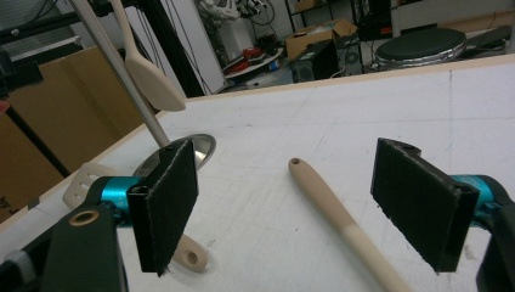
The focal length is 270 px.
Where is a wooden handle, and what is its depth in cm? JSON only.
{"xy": [340, 219], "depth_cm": 20.1}
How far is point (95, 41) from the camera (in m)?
0.33
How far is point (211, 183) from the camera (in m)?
0.34
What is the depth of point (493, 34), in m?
1.57
